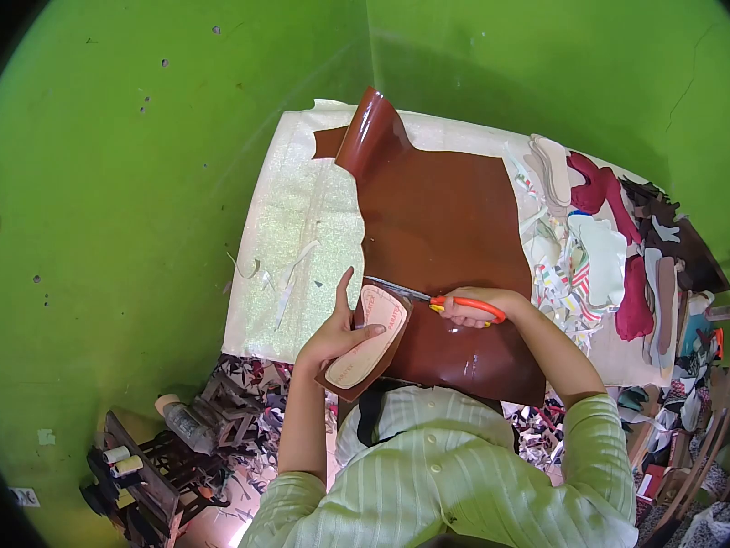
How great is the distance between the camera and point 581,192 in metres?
0.509

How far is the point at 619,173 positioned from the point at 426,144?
0.579 meters

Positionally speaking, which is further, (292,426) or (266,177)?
(266,177)

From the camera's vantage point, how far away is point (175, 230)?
0.686 m

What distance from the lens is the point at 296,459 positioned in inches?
13.22

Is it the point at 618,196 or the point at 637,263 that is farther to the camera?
the point at 618,196

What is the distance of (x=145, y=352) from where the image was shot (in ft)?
2.483

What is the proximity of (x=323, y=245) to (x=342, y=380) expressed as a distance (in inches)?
11.89

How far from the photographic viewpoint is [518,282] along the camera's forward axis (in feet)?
1.574

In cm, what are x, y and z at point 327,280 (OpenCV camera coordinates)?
(-7.4, 1.3, 55.6)

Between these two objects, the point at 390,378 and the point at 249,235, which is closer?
the point at 390,378

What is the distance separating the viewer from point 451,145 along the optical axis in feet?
1.856

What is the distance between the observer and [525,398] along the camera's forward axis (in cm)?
44.3

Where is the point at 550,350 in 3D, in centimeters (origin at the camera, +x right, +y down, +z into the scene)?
(25.4, 10.7, 31.8)

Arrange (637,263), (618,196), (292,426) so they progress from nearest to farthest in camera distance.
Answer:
(292,426)
(637,263)
(618,196)

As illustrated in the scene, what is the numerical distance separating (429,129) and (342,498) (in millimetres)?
685

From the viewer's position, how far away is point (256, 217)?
58.3 centimetres

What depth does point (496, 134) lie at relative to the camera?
1.883ft

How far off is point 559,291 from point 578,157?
0.377m

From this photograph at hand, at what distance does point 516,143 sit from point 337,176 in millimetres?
440

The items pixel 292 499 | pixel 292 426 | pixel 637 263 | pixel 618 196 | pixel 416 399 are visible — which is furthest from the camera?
pixel 618 196

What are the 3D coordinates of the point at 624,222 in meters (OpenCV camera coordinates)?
(0.664, -0.136, 0.485)

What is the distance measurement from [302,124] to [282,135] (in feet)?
0.180
